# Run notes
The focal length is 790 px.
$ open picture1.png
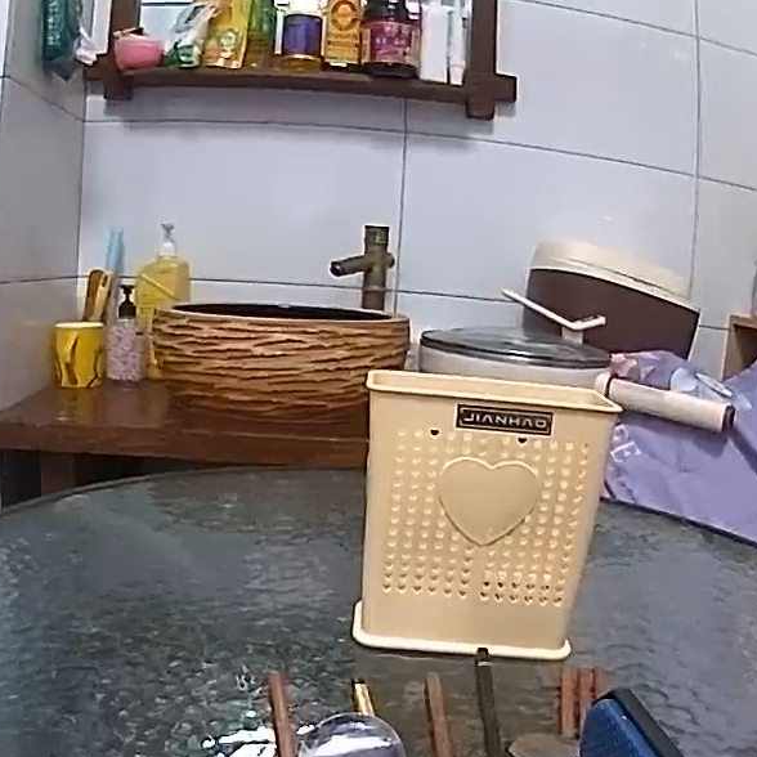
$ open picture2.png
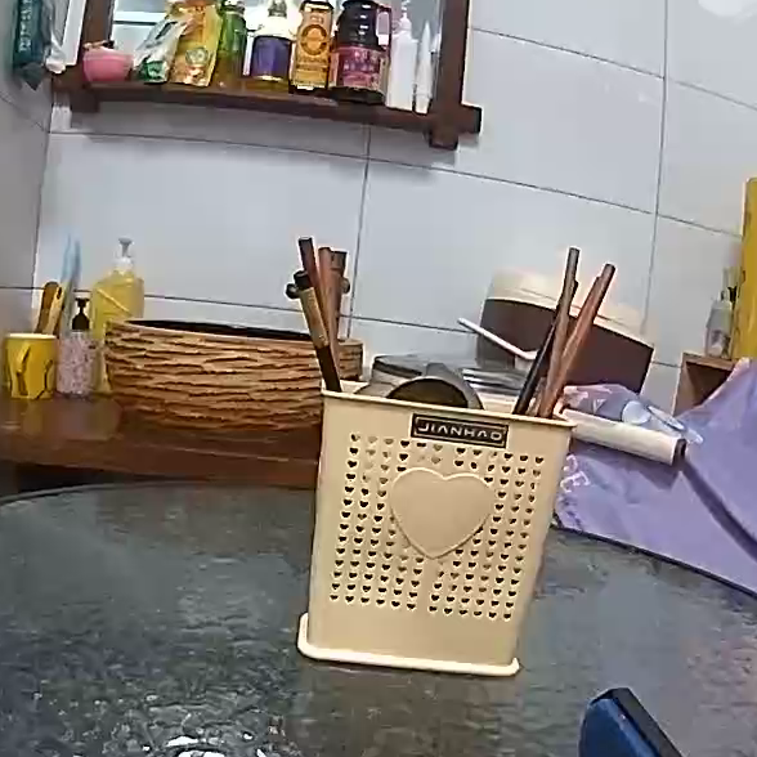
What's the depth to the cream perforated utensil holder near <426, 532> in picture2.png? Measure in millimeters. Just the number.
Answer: 426
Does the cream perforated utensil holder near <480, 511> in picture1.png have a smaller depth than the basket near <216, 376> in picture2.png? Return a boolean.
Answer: True
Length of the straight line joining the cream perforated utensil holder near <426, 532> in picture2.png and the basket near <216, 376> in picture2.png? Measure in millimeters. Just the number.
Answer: 623
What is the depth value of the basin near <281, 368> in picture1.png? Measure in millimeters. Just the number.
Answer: 1016
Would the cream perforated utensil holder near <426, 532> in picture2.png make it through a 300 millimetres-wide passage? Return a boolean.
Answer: True
